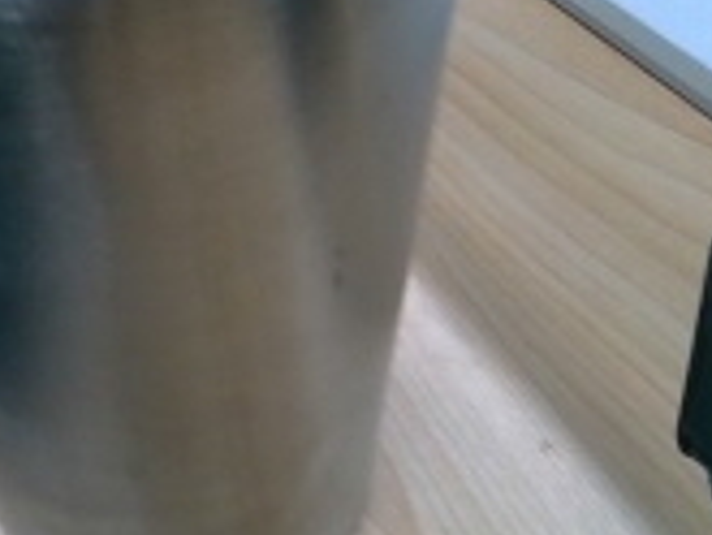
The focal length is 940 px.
depth of the spot at pixel (481,386) ... 23.0 centimeters
the steel tumbler near (88,153) depth (from camera) ... 8.1 centimeters
camera depth of the spot at pixel (683,36) ... 28.7 centimeters
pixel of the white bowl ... white bowl not found
